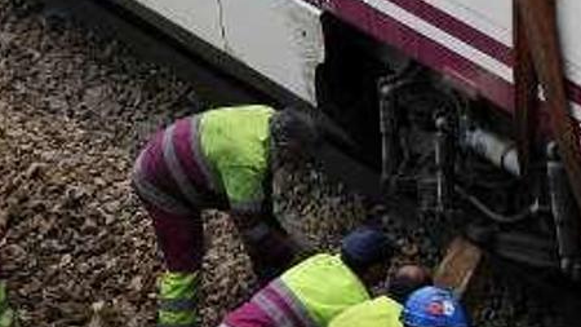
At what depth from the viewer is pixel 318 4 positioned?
16689 millimetres

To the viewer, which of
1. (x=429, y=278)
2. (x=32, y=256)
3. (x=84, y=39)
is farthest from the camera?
(x=84, y=39)

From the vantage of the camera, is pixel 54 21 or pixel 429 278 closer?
pixel 429 278

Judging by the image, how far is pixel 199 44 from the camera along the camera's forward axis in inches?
787

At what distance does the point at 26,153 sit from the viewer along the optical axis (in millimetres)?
19608

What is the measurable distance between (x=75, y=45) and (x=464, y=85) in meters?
6.37

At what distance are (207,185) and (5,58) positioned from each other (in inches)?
224

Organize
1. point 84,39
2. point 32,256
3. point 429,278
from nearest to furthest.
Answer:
1. point 429,278
2. point 32,256
3. point 84,39

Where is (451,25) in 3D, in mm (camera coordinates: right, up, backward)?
(560, 481, -15293)

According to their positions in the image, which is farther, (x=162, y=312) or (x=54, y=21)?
(x=54, y=21)

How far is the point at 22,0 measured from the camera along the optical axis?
73.8 feet

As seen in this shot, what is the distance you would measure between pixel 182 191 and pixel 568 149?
205cm

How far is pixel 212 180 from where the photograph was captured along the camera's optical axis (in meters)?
16.1

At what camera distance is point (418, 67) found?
16688mm

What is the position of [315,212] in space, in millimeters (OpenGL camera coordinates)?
(106, -207, -18534)

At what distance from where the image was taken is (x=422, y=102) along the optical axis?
16.9 meters

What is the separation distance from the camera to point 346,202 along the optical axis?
60.7 ft

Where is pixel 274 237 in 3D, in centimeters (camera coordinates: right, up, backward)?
(-6, -27, -1615)

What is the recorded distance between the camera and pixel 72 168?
760 inches

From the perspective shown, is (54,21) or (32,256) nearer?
(32,256)

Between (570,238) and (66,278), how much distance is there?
310 centimetres

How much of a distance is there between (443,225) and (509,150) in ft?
5.28

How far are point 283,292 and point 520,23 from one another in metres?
1.20
